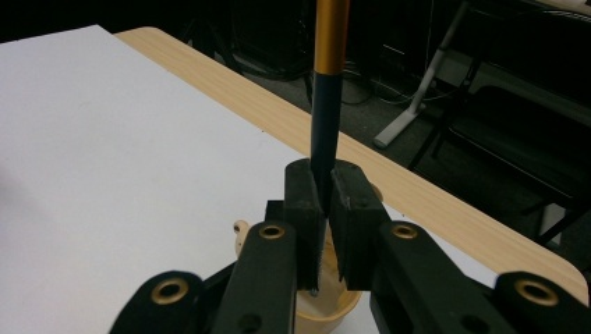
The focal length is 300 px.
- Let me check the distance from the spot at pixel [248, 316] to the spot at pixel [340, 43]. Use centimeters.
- 6.8 cm.
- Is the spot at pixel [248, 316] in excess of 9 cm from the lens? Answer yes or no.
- No.
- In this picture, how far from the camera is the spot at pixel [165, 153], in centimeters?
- 34.4 cm.
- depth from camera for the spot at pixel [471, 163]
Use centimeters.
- 142.1 cm.
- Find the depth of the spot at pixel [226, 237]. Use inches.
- 11.1 in.
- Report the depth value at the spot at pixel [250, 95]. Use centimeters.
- 48.2 cm.
